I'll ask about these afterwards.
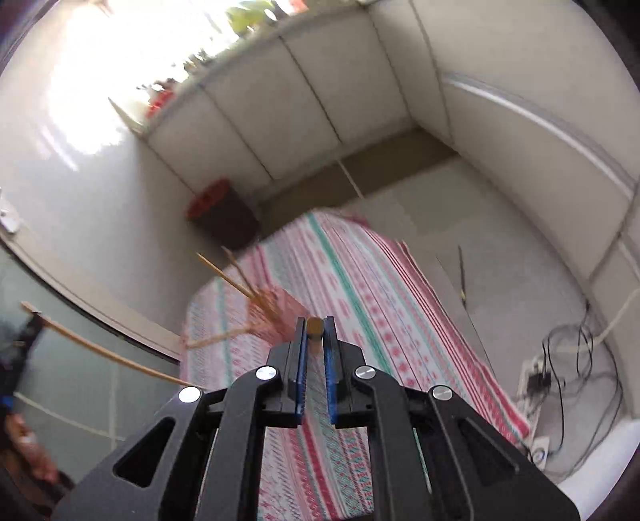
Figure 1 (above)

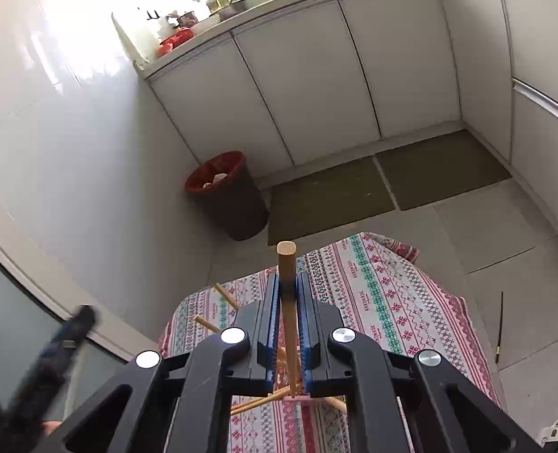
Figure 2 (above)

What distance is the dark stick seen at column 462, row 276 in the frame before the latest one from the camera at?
24.3 in
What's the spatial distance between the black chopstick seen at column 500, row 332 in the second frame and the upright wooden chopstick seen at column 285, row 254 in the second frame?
27.7 in
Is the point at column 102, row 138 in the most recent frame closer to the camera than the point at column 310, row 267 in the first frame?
no
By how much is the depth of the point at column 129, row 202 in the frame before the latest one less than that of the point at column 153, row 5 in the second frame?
9.7 in
